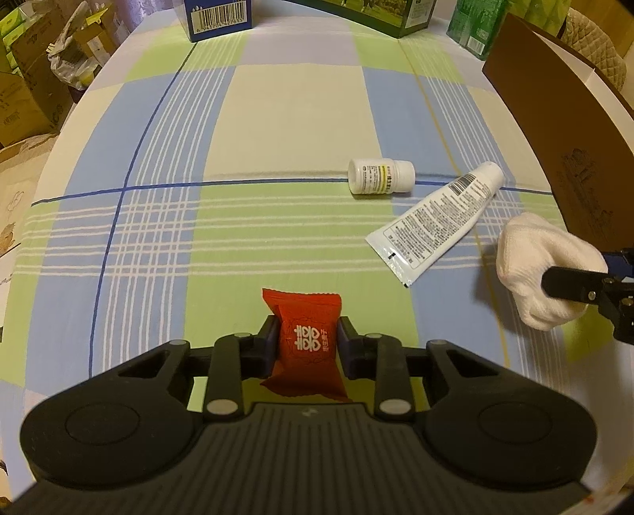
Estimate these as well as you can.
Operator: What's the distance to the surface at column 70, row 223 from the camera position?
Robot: about 7.7 inches
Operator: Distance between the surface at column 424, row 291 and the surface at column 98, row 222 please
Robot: about 10.1 inches
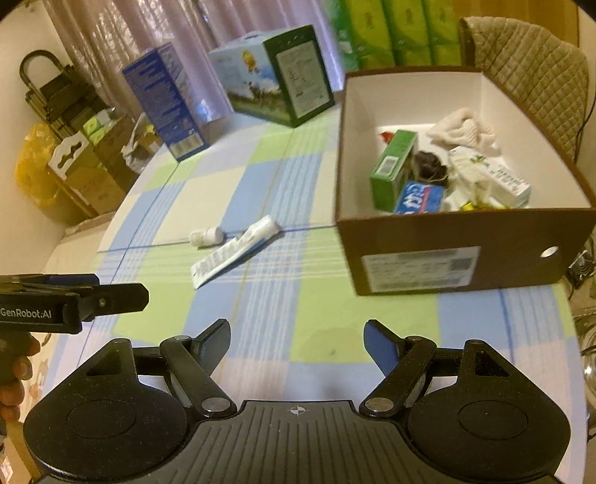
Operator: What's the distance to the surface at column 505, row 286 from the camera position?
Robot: about 9.1 inches
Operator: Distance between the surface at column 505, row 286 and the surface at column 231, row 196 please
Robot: about 16.8 inches
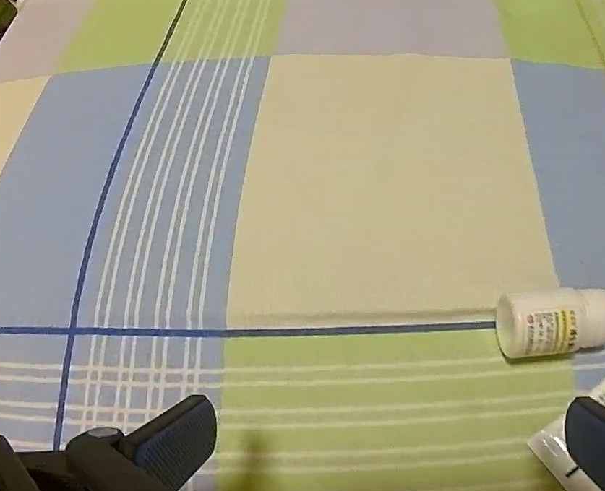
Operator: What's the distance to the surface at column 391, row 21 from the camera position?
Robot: about 12.9 inches
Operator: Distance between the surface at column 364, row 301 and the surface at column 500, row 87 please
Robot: about 6.4 inches
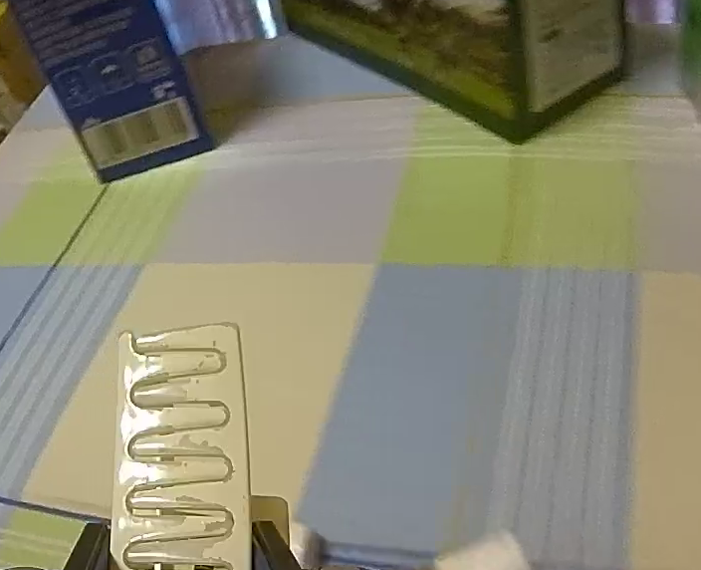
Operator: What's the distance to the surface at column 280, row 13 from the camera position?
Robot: about 25.3 inches
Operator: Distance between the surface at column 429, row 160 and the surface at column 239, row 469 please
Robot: about 14.7 inches
